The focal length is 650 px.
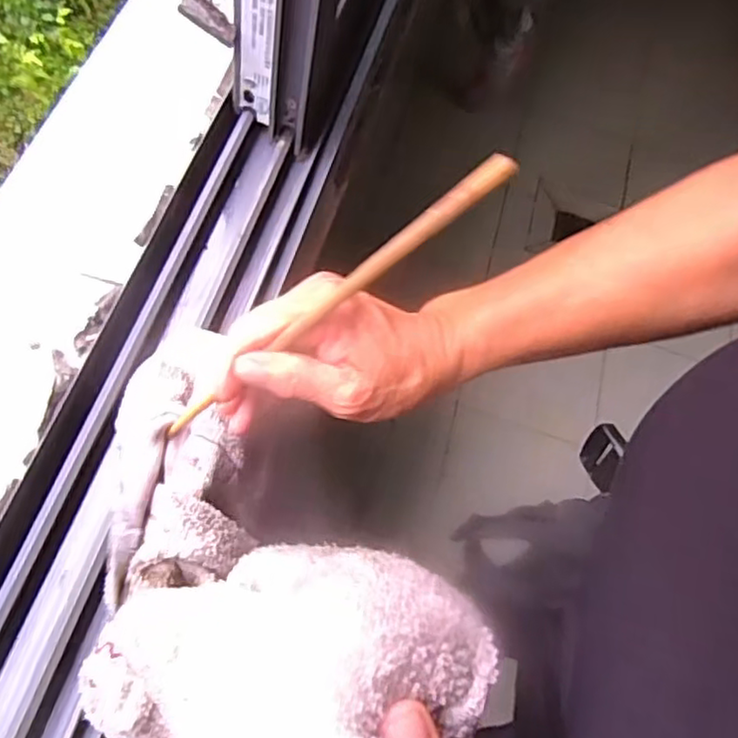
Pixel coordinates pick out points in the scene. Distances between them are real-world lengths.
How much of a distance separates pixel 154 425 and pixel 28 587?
0.101 m

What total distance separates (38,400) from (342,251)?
1334 millimetres

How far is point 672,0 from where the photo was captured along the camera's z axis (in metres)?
1.865

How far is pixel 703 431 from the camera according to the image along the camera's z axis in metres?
0.220

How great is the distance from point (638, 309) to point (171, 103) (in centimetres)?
34.6

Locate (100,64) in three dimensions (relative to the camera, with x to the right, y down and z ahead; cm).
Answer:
(-19.4, -21.9, 46.7)

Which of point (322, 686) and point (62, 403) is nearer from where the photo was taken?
point (322, 686)

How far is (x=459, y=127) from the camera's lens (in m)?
1.726

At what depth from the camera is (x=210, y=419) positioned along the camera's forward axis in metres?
0.360

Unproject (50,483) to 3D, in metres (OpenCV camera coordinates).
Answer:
(-0.169, 0.061, 0.344)

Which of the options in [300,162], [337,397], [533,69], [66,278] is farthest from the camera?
[533,69]

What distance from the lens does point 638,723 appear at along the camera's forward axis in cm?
20.2

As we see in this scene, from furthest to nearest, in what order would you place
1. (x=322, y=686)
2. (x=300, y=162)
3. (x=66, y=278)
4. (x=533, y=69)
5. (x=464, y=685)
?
(x=533, y=69) → (x=300, y=162) → (x=66, y=278) → (x=464, y=685) → (x=322, y=686)

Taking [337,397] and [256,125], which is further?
[256,125]

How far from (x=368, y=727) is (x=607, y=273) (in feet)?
0.811

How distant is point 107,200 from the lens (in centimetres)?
42.3

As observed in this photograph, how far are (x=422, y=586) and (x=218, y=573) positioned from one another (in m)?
0.187

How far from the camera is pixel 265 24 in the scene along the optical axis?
393 millimetres

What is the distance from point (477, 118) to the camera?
5.686 ft

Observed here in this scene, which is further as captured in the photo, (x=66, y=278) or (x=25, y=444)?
(x=66, y=278)

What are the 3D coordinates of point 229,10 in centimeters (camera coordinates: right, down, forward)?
(-8.4, -21.6, 39.0)

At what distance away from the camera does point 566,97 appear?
187.7 cm

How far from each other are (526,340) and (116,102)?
1.109 feet
